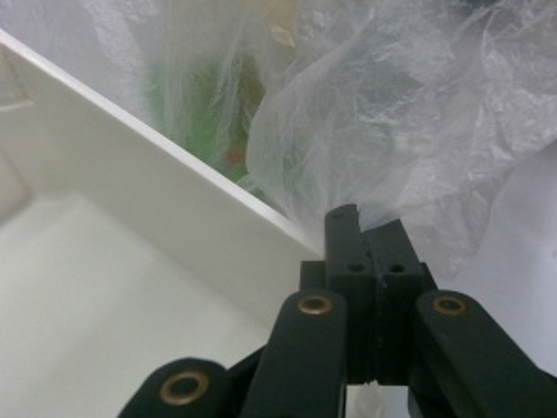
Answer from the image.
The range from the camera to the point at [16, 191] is 20.9 cm.
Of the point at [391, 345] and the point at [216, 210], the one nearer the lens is the point at [391, 345].
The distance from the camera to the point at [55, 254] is 20.1 cm.
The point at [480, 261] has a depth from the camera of 22.0 cm.
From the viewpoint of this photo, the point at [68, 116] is 16.7 cm away.
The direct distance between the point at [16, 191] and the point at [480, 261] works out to 24.2 cm.
